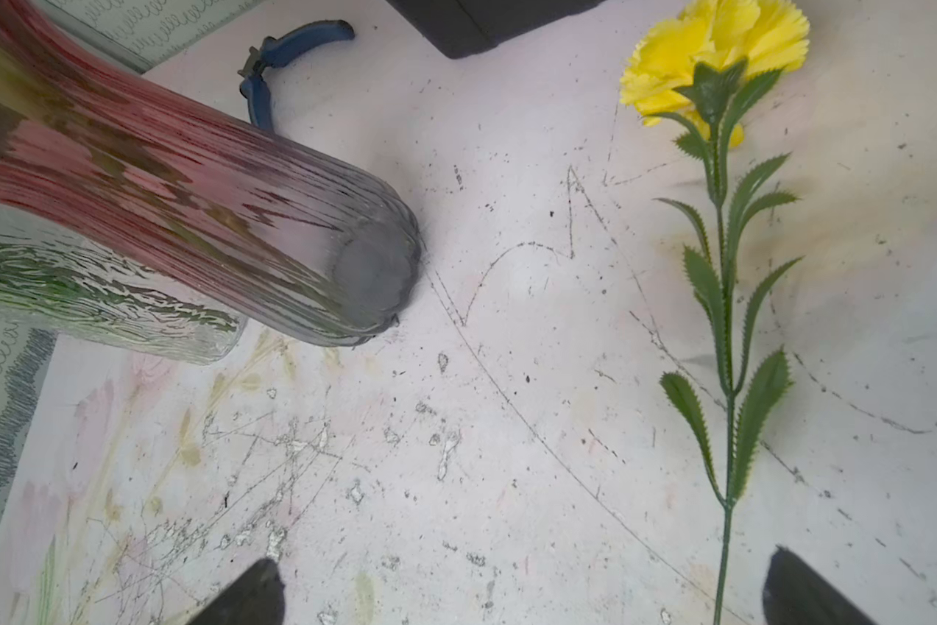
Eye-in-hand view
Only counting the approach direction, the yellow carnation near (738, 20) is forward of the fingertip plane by 15 cm.
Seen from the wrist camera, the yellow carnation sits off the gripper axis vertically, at 9 cm up.
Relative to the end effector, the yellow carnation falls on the right.
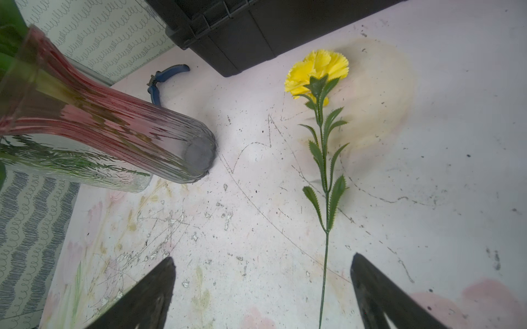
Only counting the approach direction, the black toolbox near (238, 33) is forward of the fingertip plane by 24 cm.
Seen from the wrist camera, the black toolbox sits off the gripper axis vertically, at 12 cm up.
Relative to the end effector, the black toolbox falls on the left.
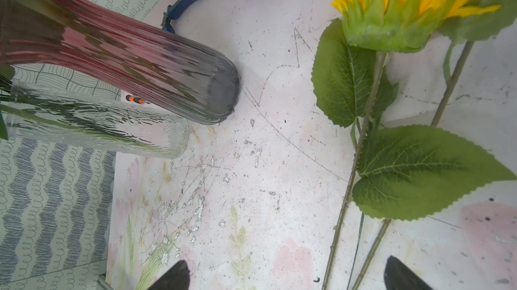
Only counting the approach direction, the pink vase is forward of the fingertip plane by 12 cm.
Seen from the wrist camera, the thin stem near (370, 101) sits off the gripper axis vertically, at 5 cm up.
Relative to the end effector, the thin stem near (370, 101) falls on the right.
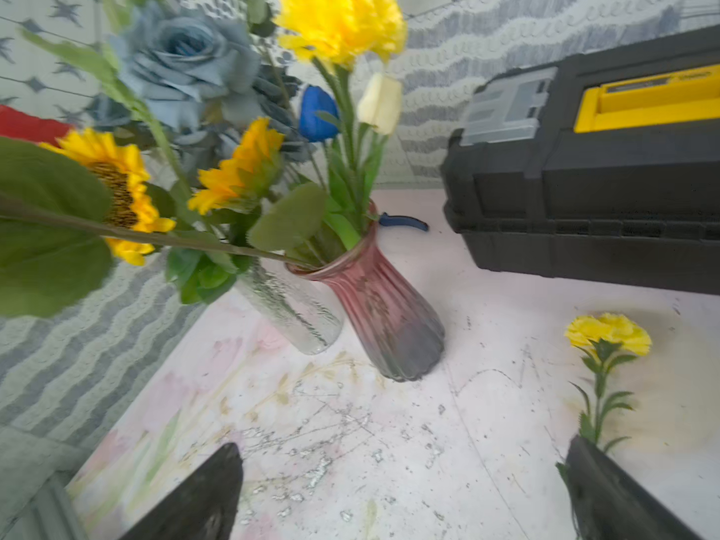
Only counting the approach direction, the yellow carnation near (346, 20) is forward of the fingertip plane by 14 cm.
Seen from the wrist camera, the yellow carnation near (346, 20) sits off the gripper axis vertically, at 12 cm up.
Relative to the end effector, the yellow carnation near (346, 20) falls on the left.
